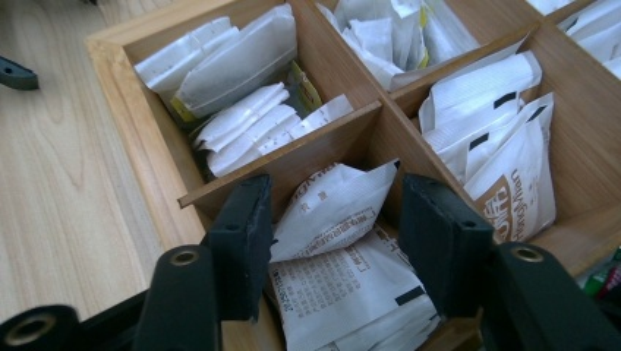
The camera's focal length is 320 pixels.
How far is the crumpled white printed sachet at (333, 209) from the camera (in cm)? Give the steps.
True span ≈ 2.9 cm
Endpoints: (322, 171), (345, 246)
Span in the image = √((345 - 322)² + (246 - 171)²) = 78 px
Distance from the camera = focal length · true span / span in the image = 320 · 2.9 / 78 = 11.9 cm
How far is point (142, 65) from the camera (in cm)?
11.5
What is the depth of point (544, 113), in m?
0.122
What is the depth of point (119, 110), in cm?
10.5
